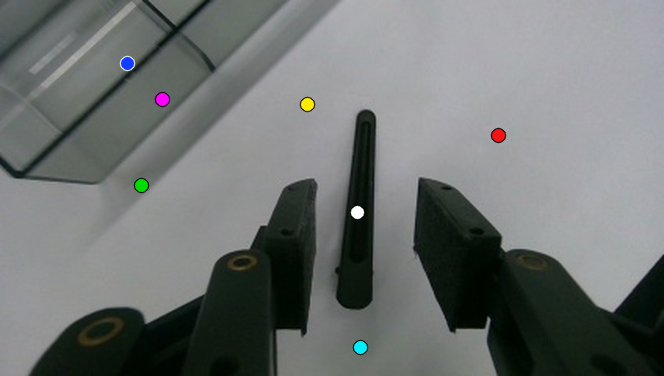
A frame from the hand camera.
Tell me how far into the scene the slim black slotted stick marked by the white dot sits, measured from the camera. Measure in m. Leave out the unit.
0.136
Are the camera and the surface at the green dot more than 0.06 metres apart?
yep
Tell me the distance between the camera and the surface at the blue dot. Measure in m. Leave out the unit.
0.137
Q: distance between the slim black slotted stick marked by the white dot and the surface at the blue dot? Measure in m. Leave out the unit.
0.111
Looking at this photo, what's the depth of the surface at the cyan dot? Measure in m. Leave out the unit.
0.137
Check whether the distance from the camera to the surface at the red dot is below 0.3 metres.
yep
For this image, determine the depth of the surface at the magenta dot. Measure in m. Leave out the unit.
0.125
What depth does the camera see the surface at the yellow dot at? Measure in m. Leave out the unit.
0.142
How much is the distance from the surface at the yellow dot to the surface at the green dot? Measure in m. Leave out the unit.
0.075
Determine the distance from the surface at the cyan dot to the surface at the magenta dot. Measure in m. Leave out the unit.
0.123
